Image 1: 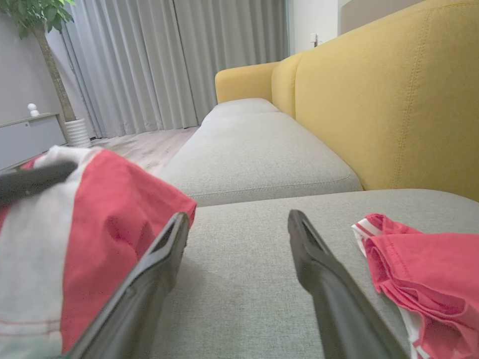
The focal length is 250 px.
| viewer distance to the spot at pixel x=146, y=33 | 128 inches |
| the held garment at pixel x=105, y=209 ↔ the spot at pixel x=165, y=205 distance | 2 inches |
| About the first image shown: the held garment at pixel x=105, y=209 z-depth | 5 inches |
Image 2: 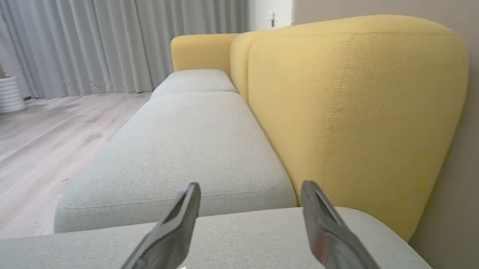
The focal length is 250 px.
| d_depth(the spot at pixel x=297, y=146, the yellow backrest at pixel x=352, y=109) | 6 inches |
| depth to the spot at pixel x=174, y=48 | 105 inches |
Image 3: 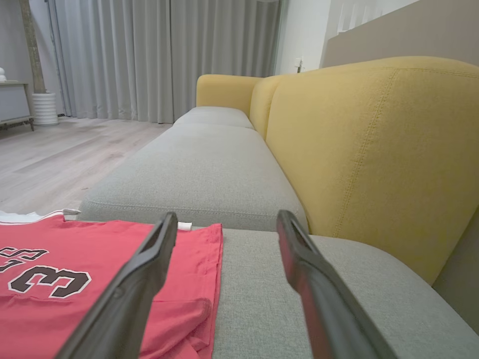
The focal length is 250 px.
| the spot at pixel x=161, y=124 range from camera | 133 inches |
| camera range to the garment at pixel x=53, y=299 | 9 inches |
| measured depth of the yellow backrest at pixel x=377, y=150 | 18 inches |
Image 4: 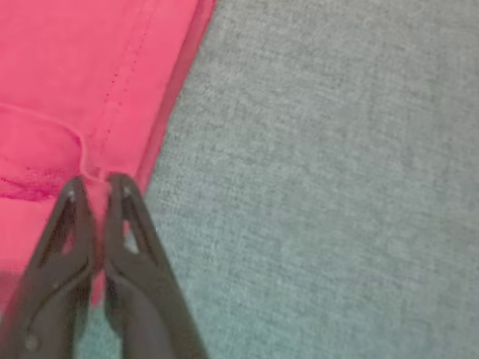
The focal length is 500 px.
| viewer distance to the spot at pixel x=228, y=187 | 6 inches |
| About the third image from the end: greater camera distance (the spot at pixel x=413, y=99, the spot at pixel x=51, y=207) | the spot at pixel x=51, y=207 |
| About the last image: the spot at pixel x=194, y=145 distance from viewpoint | 6 inches |
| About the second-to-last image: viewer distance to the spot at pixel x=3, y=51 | 94 inches |
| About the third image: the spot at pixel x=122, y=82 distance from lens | 132 inches |
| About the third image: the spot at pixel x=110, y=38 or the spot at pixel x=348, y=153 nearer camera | the spot at pixel x=348, y=153 |
